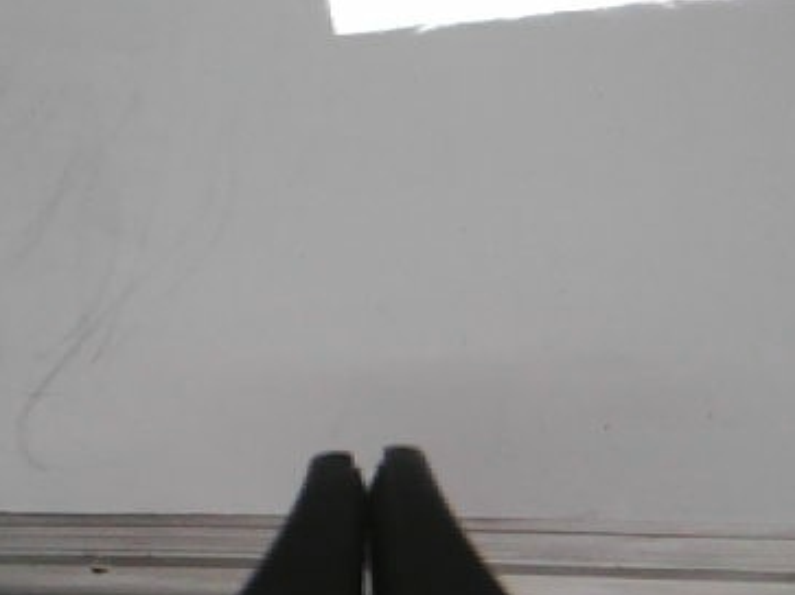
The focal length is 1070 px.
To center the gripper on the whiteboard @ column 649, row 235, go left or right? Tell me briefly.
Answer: The whiteboard @ column 649, row 235 lies to the gripper's right.
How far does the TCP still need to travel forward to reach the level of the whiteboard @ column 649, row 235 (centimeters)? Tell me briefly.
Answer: The gripper's remaining advance to be level with the whiteboard @ column 649, row 235 is 12.0 cm.
